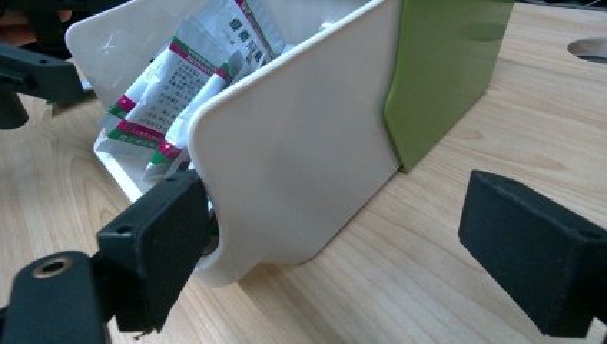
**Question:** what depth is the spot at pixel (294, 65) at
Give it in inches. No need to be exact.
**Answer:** 3 in

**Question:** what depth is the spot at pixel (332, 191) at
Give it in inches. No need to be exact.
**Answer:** 6 in

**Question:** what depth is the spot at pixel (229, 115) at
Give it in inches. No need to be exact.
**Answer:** 3 in

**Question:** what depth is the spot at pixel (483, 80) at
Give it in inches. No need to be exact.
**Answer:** 9 in

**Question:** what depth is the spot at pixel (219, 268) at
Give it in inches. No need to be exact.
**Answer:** 4 in

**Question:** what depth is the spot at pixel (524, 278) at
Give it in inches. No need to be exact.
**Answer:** 3 in

